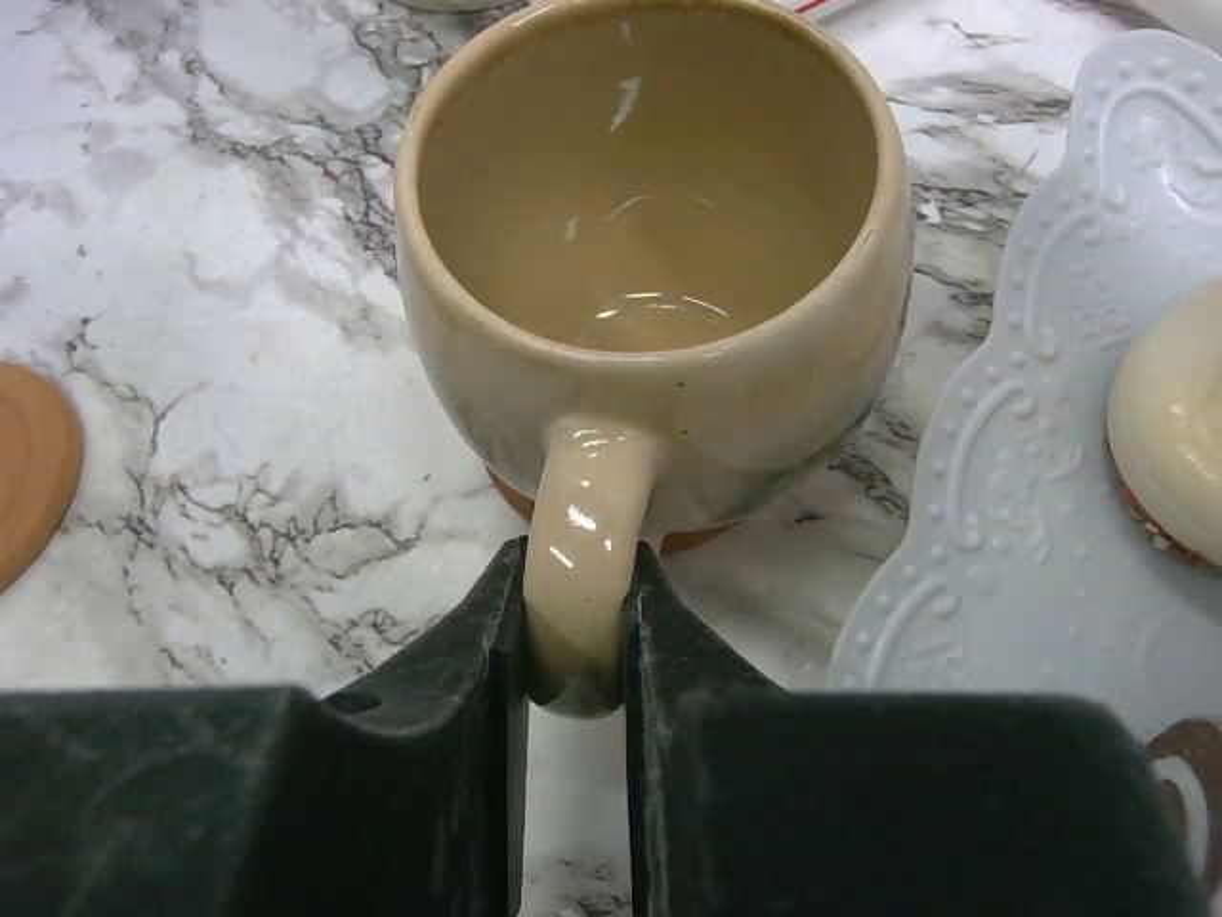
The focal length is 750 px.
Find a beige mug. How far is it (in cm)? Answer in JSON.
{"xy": [655, 205], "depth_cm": 17.4}
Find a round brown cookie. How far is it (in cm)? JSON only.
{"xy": [41, 428], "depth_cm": 22.1}
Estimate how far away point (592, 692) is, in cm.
11.4
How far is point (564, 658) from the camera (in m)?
0.111
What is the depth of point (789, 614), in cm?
18.4
